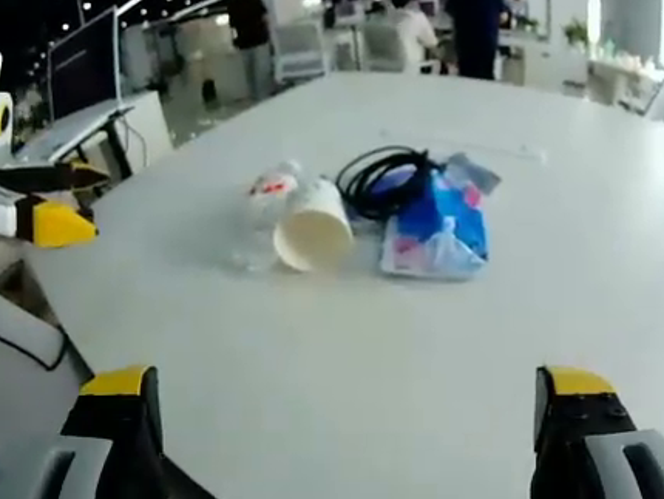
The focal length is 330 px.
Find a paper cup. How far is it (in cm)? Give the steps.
Position in the image: (312, 235)
Opposite edges: (273, 239), (345, 217)
Size in pixels = √((345 − 273)² + (239 − 217)²) = 75 px
True size ≈ 7.0 cm
Distance from the camera = focal length × true size ÷ size in pixels = 330 × 7.0 ÷ 75 = 30.8 cm
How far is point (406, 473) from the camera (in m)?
0.156
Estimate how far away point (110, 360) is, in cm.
23.2
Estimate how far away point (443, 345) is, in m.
0.231
